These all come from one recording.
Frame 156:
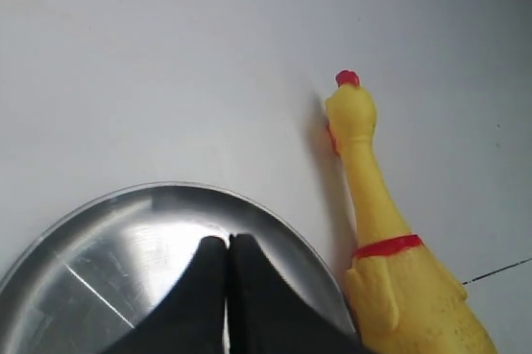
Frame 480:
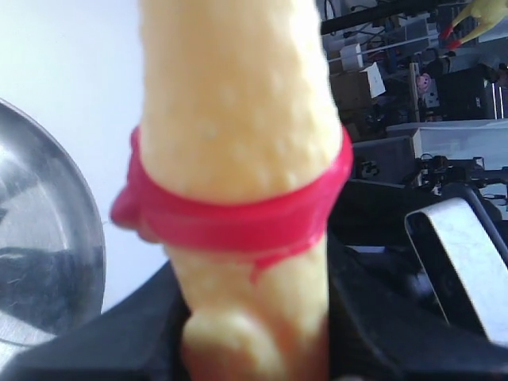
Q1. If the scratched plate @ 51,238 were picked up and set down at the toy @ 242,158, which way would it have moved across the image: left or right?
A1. right

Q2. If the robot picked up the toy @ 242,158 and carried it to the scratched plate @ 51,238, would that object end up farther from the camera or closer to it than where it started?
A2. farther

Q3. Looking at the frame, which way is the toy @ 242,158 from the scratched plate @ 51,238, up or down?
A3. up

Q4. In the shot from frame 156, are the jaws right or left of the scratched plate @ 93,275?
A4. right

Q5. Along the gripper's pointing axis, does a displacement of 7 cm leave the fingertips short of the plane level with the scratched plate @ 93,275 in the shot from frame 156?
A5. Yes.

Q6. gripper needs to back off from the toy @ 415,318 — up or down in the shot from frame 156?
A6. up

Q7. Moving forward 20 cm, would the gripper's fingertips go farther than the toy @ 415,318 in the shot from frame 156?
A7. Yes.

